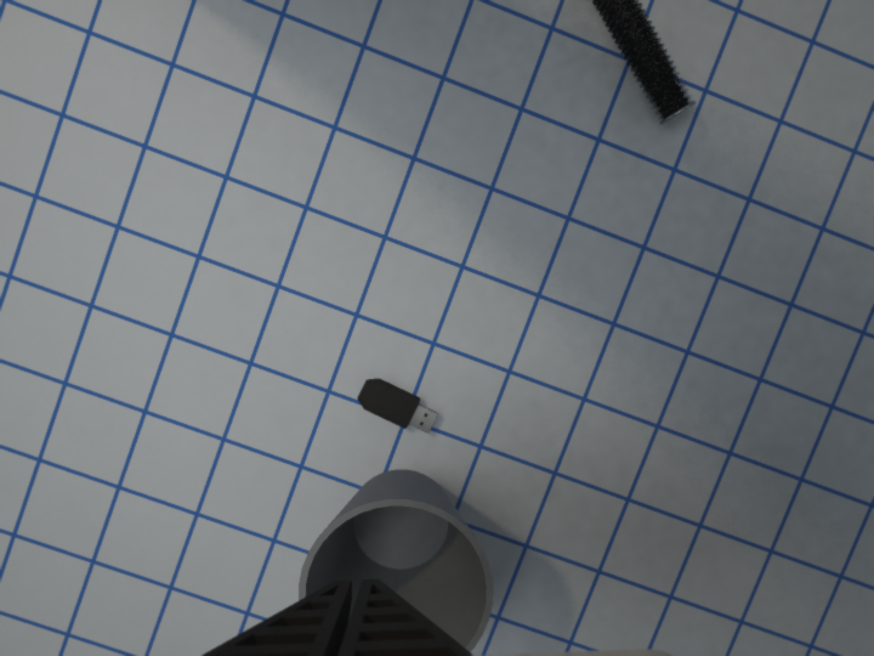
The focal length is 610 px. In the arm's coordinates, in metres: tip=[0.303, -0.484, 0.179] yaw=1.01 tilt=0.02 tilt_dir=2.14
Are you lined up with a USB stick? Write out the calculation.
USB stick: at (396, 405)
Spot straight below the gripper: (391, 411)
Gap right in the image ≈ 0.003 m
Gap up in the image ≈ 0.003 m
Image right, in the arm's axes = (cos(yaw), sin(yaw)) = (cos(1.01), sin(1.01)) = (0.532, 0.847)
Image up, in the arm's axes = (-sin(yaw), cos(yaw)) = (-0.847, 0.532)
Move = gap right × image right + gap up × image up = 0.003 × (0.532, 0.847) + 0.003 × (-0.847, 0.532) = (-0.001, 0.004) m
Target = tip + move = (0.303, -0.484) + (-0.001, 0.004) = (0.302, -0.480) m
Distance to move = √((-0.001)² + 0.004²) = 0.004 m
Lined up (within 0.02 m)? 0.004 < 0.02, so yes
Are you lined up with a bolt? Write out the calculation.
Bolt: at (645, 55)
Spot straight below the gripper: (391, 411)
Gap right in the image ≈ 0.133 m
Gap up in the image ≈ 0.178 m
Image right, in the arm's axes = (cos(yaw), sin(yaw)) = (cos(1.01), sin(1.01)) = (0.532, 0.847)
Image up, in the arm's axes = (-sin(yaw), cos(yaw)) = (-0.847, 0.532)
Move = gap right × image right + gap up × image up = 0.133 × (0.532, 0.847) + 0.178 × (-0.847, 0.532) = (-0.080, 0.207) m
Target = tip + move = (0.303, -0.484) + (-0.080, 0.207) = (0.223, -0.277) m
Distance to move = √((-0.080)² + 0.207²) = 0.222 m
Lined up (within 0.02 m)? 0.222 ≥ 0.02, so no
